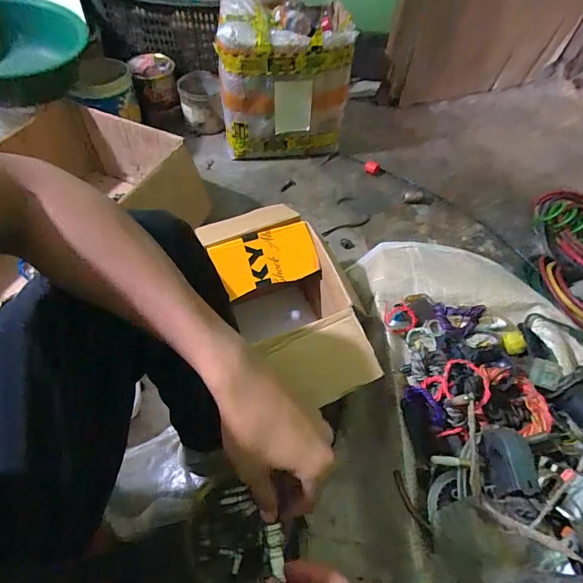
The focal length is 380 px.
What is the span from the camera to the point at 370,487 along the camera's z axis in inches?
25.13

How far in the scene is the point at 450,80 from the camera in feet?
4.272

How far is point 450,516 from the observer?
1.622 feet

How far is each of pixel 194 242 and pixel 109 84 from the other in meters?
0.823

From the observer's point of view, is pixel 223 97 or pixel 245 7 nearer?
pixel 245 7

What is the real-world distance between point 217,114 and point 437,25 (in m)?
0.720

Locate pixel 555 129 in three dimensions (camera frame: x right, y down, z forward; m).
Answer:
(0.873, -0.540, 1.267)

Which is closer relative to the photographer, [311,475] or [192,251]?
[311,475]

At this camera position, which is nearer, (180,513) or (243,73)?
(180,513)

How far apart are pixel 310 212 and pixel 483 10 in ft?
2.783

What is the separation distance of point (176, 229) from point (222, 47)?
745mm

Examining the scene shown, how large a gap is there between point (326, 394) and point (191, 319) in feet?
1.138

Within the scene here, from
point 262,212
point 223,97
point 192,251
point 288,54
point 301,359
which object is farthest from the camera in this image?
point 223,97

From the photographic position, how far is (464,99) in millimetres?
1348

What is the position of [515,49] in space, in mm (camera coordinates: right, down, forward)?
(751, -814, 1267)

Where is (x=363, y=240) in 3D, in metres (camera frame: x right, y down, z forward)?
(0.185, -0.135, 0.996)

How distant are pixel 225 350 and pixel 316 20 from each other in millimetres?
980

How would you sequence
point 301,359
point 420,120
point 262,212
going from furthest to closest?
point 420,120 → point 262,212 → point 301,359

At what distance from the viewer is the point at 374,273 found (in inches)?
30.10

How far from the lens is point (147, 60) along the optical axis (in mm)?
1176

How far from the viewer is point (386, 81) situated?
120.9cm

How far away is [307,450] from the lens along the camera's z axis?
10.88 inches

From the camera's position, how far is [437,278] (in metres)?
0.755
